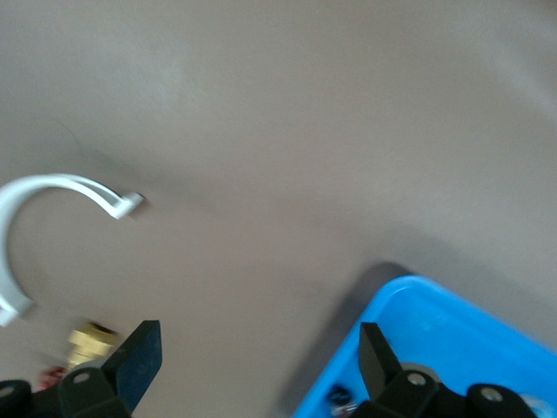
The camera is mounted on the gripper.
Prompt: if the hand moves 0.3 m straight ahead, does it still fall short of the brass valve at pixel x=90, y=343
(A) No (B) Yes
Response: A

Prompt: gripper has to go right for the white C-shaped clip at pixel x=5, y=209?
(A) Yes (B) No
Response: B

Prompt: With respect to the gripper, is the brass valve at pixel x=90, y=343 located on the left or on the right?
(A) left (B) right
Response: A

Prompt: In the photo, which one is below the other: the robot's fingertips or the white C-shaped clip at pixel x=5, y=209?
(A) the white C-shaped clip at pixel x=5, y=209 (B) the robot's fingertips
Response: B

